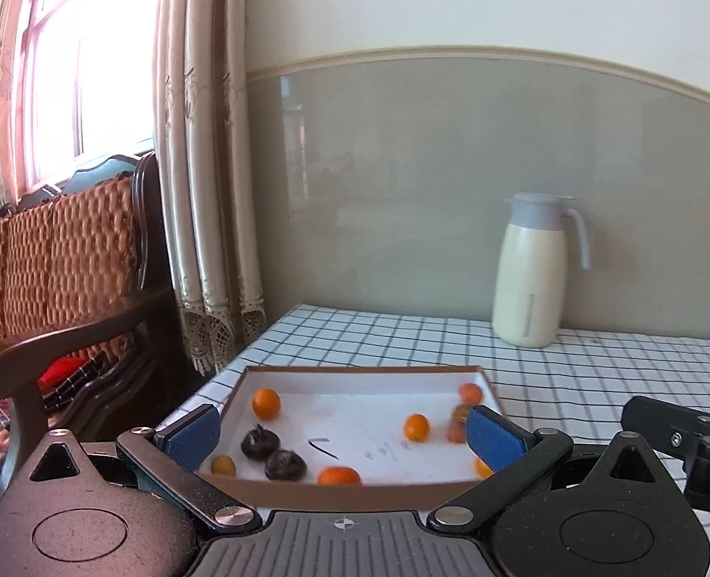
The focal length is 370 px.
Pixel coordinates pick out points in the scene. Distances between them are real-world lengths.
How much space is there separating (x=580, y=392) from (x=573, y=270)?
0.29 m

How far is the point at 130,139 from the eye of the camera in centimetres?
101.7

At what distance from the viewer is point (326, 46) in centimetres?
68.7

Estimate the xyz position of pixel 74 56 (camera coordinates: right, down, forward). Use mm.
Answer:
(-1126, -989, 979)

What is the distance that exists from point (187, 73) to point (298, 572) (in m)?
0.84

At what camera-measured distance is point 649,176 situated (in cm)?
56.2

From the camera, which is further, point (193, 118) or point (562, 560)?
point (193, 118)

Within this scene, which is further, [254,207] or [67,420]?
[254,207]

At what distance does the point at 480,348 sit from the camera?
2.081 feet

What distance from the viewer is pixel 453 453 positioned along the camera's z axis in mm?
388

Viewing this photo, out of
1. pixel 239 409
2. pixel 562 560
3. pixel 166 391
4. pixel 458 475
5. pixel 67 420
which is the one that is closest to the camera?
pixel 562 560

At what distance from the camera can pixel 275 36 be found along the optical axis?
0.71 meters

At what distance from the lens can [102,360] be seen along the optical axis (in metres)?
0.78

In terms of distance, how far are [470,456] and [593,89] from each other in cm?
70.4

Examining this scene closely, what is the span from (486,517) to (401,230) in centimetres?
72.2

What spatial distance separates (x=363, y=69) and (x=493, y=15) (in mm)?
303

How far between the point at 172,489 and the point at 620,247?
2.687 ft

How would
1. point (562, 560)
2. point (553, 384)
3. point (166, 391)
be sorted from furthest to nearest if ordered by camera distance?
1. point (166, 391)
2. point (553, 384)
3. point (562, 560)

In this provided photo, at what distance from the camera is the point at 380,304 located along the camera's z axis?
2.672 feet

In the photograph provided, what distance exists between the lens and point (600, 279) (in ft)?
2.15

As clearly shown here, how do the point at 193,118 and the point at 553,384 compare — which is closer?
the point at 553,384

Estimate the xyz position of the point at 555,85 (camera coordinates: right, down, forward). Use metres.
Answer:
(0.393, -0.405, 0.579)

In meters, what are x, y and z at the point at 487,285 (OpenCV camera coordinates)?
(0.271, -0.008, 0.734)
